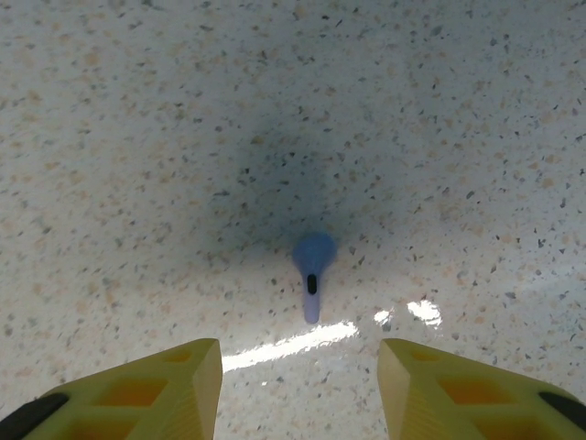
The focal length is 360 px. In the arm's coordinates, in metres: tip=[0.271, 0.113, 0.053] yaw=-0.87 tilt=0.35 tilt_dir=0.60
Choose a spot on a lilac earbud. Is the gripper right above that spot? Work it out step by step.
Lilac earbud: at (315, 264)
Where the gripper would land: (294, 302)
Error right in the image: about 0.007 m
Error up in the image: about 0.018 m
Image right, in the arm's axes = (cos(yaw), sin(yaw)) = (cos(-0.87), sin(-0.87)) = (0.645, -0.764)
Image up, in the arm's axes = (-sin(yaw), cos(yaw)) = (0.764, 0.645)
Move = error right * image right + error up * image up = 0.007 * (0.645, -0.764) + 0.018 * (0.764, 0.645) = (0.018, 0.006) m
Target = tip + move = (0.271, 0.113) + (0.018, 0.006) = (0.289, 0.119) m
Length of the move = sqrt(0.018^2 + 0.006^2) = 0.019 m
Lined up (within 0.02 m)? 0.019 < 0.02, so yes
